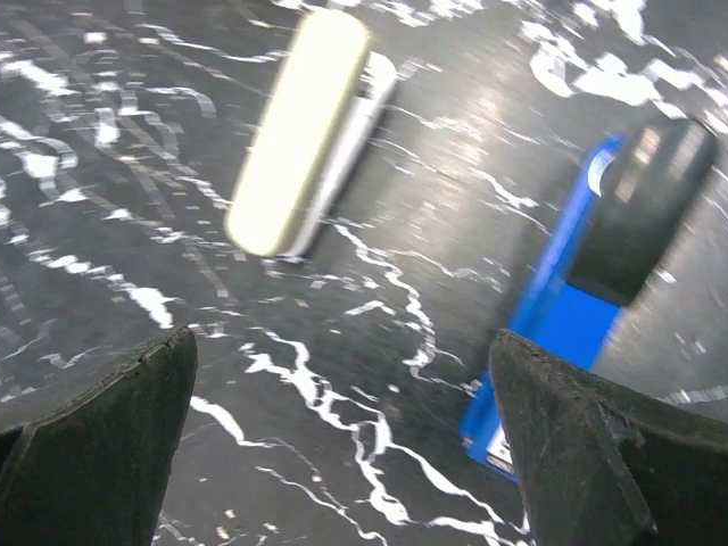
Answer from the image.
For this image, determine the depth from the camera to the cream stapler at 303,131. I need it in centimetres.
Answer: 20
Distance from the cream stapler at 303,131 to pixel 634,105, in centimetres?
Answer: 14
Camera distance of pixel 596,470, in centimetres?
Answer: 9
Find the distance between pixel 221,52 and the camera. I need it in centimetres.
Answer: 26
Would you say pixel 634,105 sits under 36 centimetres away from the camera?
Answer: yes
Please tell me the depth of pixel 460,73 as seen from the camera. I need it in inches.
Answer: 9
